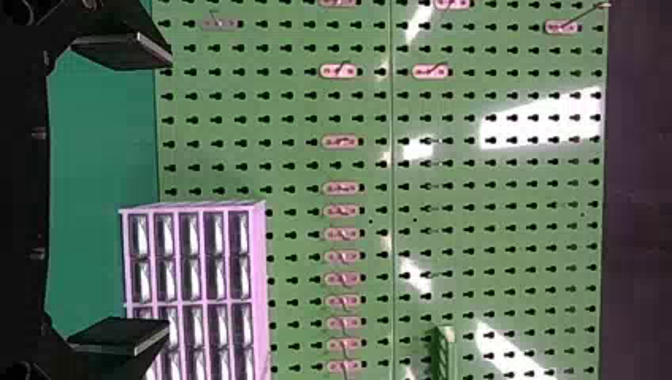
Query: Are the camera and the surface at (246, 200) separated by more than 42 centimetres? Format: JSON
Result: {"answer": true}
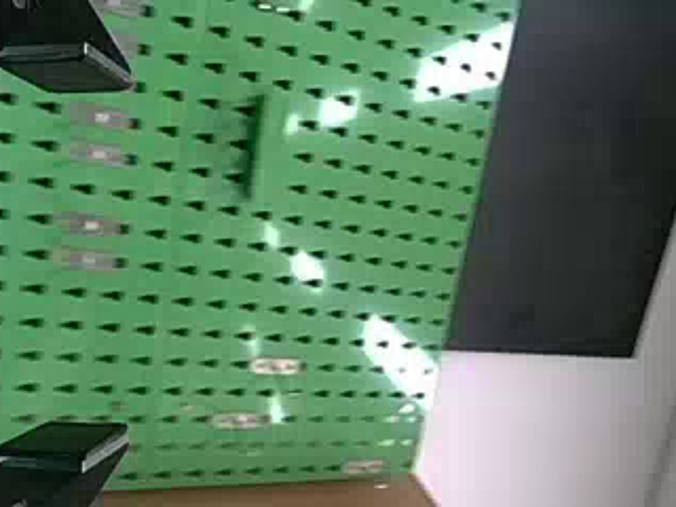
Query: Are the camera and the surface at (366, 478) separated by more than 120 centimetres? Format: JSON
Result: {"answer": false}
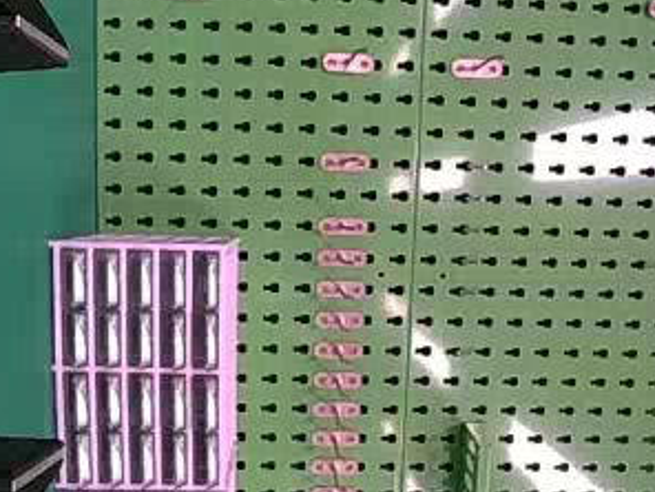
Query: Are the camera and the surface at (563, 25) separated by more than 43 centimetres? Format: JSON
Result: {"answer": true}
